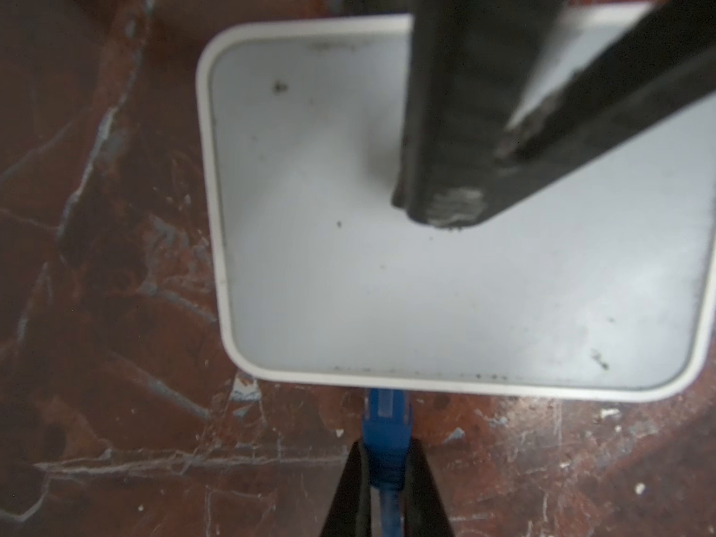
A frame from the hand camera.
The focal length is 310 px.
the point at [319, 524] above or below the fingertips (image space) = Below.
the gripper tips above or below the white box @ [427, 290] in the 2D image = Below.
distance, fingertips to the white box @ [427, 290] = 6 cm.
